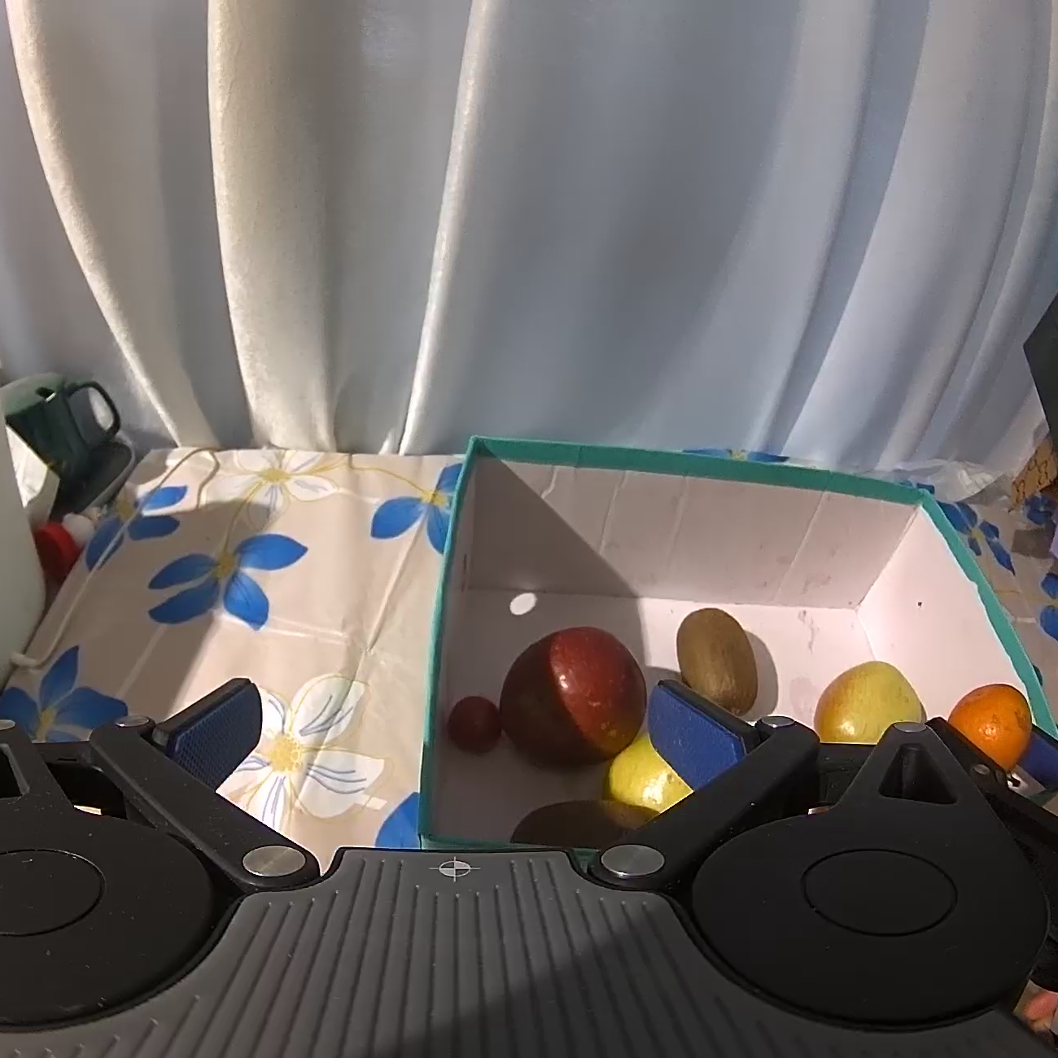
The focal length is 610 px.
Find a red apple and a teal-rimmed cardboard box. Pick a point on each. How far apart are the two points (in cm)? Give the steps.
Red apple: pixel (574, 692), depth ≈ 24.6 cm
Teal-rimmed cardboard box: pixel (837, 570), depth ≈ 33.8 cm
Gap in the image plane ≈ 20.4 cm
Depth gap = 33.8 − 24.6 = 9.2 cm
Straight-line distance = √(gap in the image plane² + depth gap²) = √(20.4² + 9.2²) = 22.4 cm
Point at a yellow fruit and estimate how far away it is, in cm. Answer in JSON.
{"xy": [868, 696], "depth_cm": 24.5}
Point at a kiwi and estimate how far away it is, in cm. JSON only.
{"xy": [715, 655], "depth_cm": 29.2}
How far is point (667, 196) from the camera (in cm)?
34.7
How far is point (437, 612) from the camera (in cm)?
21.5
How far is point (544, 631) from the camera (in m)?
0.35
